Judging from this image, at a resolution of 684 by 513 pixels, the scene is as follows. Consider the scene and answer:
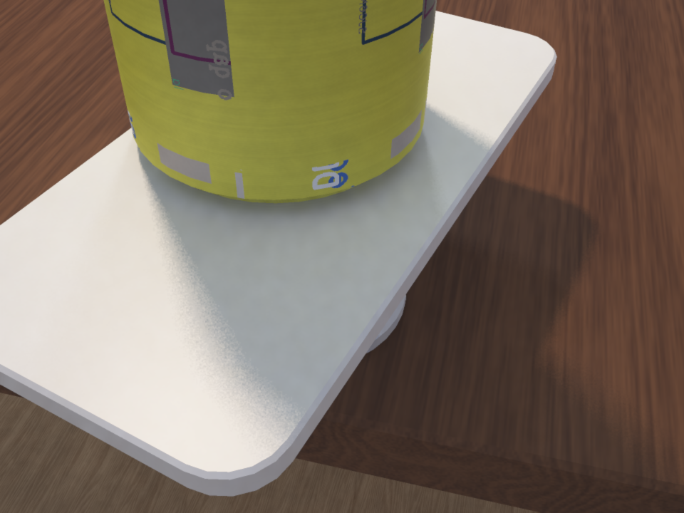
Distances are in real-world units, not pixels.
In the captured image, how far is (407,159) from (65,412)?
109 mm

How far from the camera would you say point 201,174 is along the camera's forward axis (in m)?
0.184

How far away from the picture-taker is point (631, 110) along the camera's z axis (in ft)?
1.109

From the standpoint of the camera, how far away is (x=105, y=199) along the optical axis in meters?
0.194

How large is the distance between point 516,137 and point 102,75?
0.194 metres

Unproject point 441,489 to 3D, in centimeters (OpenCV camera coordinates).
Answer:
(3.0, 7.1, 23.0)

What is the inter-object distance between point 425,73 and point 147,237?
0.081m

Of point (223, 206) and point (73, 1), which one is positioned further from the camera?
point (73, 1)

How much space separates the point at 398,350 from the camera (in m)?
0.236

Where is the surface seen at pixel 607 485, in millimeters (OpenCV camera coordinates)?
(74, 64, 208)

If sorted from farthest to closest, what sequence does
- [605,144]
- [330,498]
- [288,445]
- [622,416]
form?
[330,498], [605,144], [622,416], [288,445]

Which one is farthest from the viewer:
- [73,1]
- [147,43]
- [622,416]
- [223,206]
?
[73,1]

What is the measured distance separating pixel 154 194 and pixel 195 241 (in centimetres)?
2.2

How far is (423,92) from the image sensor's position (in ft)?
0.640

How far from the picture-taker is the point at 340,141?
0.582 feet

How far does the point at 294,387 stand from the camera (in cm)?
15.1

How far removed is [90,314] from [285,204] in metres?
0.056

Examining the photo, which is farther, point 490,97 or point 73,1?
point 73,1

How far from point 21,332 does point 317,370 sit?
64mm

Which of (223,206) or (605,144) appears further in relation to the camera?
(605,144)

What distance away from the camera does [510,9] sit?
1.344 feet

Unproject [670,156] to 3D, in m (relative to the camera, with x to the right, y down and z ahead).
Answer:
(0.137, -0.042, 0.313)

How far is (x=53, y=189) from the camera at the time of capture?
0.644ft
